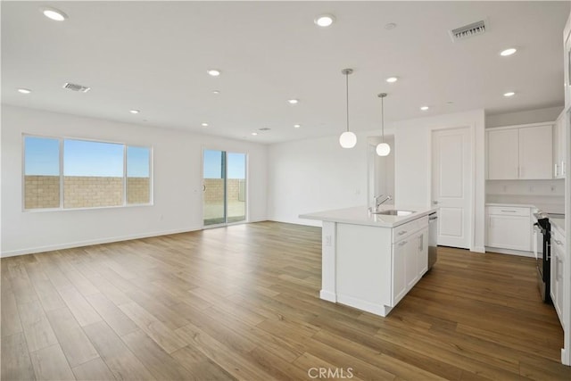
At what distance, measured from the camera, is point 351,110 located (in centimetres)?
499

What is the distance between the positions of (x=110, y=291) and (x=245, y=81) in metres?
3.17

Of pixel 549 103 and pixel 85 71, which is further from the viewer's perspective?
pixel 549 103

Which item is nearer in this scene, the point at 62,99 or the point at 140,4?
the point at 140,4

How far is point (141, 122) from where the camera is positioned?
6047 millimetres

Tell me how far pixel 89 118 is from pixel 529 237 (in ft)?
29.0

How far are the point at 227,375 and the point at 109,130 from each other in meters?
5.97

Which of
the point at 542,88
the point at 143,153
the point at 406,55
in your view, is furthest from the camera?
the point at 143,153

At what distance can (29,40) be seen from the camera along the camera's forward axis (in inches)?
98.7

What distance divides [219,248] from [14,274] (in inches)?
117

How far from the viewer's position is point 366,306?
2701 millimetres

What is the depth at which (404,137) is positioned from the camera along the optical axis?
5773mm

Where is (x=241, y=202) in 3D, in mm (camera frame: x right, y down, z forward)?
(-1490, 391, 8797)

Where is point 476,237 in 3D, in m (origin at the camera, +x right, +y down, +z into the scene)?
(3.66, 0.90, 4.98)

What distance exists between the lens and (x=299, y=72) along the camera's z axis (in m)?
3.24

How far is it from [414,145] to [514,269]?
9.23 ft

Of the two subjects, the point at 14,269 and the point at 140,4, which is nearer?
the point at 140,4

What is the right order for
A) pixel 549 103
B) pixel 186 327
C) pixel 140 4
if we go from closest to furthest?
pixel 140 4, pixel 186 327, pixel 549 103

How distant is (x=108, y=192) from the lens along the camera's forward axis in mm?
5891

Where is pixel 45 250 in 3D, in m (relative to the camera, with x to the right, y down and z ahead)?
(-4.63, 1.15, 5.02)

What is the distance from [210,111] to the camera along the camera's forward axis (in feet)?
16.5

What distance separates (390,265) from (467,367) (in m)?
0.91

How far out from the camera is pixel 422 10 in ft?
6.78
